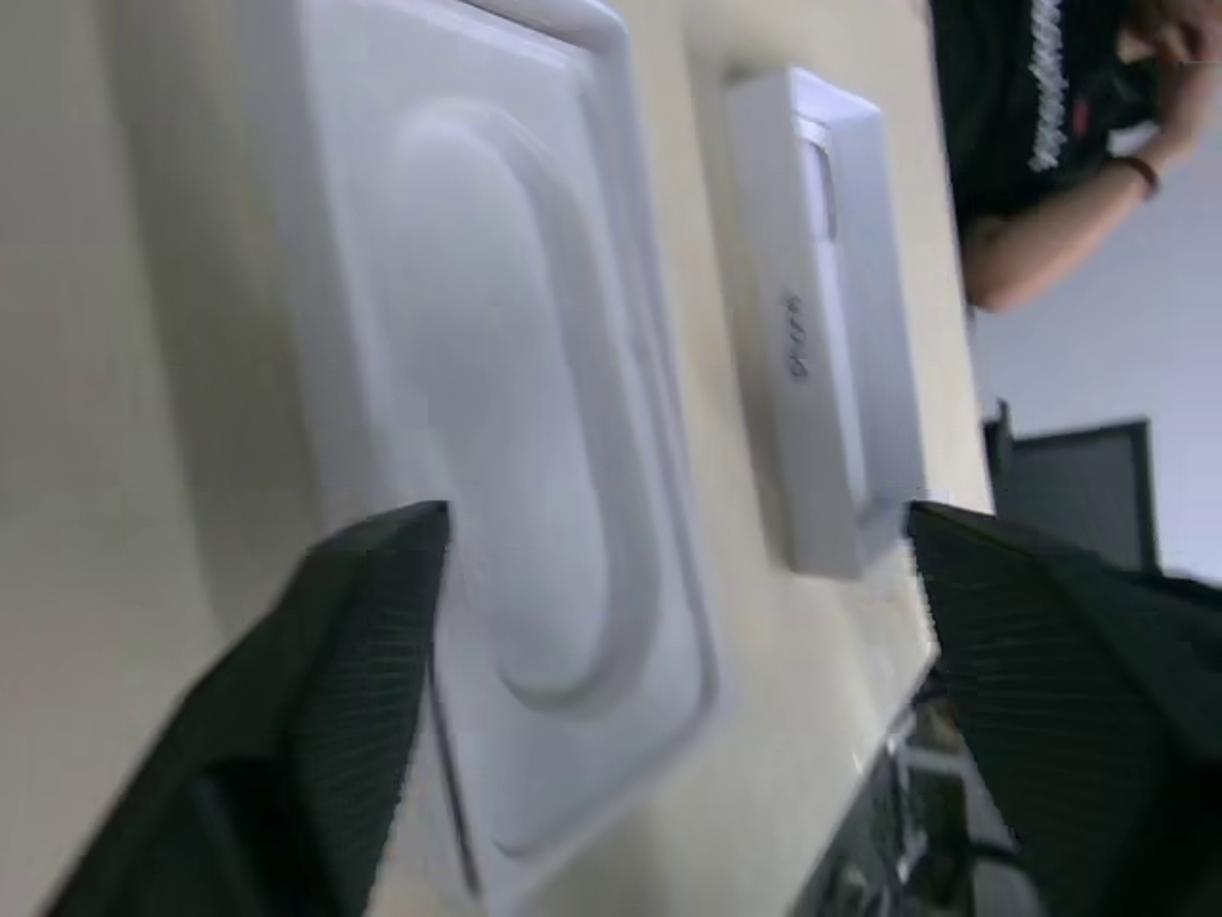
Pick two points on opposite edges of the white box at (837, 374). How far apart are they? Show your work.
Physical span: about 17.7 cm
Opposite edges: (799, 70), (862, 572)
Span in pixels = sqrt((862 - 799)^2 + (572 - 70)^2) = 506 px
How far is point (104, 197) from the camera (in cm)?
10.3
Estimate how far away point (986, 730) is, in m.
0.081
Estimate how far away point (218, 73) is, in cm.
11.4
